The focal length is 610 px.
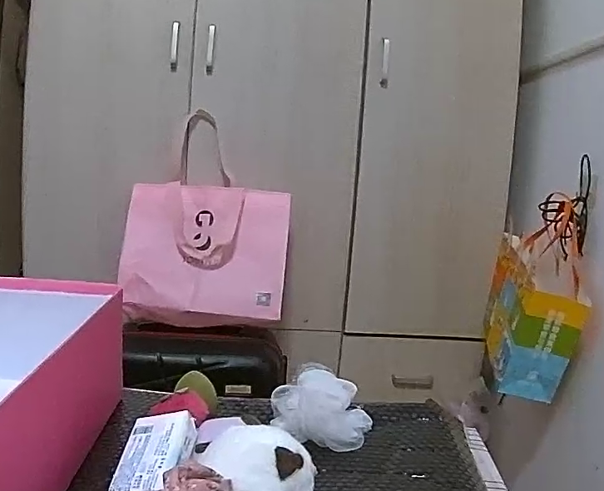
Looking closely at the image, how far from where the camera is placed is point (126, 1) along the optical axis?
119.0cm

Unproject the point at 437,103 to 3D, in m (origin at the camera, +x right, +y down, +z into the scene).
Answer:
(0.285, -0.311, 1.290)

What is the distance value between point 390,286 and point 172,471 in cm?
106.4

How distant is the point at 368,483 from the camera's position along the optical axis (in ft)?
1.468

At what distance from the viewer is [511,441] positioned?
1.200 meters

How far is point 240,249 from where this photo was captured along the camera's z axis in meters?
1.173

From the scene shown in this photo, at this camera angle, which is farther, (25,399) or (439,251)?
(439,251)

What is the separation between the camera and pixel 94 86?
3.968 feet

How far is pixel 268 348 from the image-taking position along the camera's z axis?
1.163 meters

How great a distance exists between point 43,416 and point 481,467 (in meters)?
0.367

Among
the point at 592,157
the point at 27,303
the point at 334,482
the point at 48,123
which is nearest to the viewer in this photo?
the point at 334,482

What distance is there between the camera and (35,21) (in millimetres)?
1177

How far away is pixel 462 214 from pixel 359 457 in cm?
93.6

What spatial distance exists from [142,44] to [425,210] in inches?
26.95

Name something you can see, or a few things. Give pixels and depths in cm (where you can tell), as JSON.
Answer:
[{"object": "white mesh puff", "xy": [320, 406]}, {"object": "pink tote bag", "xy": [208, 256], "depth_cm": 116.6}, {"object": "wardrobe", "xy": [279, 61], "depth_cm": 124.2}, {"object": "white packet", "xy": [154, 452]}, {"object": "white plush toy", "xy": [262, 464], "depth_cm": 35.3}]

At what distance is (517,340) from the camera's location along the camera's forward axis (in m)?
0.954

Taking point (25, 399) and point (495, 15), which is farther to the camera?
point (495, 15)

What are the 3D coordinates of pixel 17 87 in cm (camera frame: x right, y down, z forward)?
(-72.1, -44.3, 146.8)
